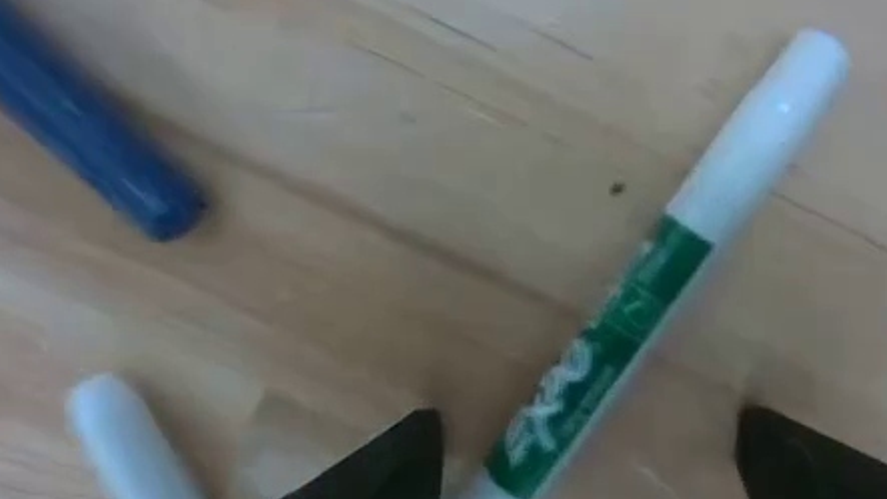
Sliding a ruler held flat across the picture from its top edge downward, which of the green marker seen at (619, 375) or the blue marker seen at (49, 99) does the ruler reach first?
the blue marker
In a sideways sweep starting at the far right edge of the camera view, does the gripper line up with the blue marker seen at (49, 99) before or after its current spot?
after
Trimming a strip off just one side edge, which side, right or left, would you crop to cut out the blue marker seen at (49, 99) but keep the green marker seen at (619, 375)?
left
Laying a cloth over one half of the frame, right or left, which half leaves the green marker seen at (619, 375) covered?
right
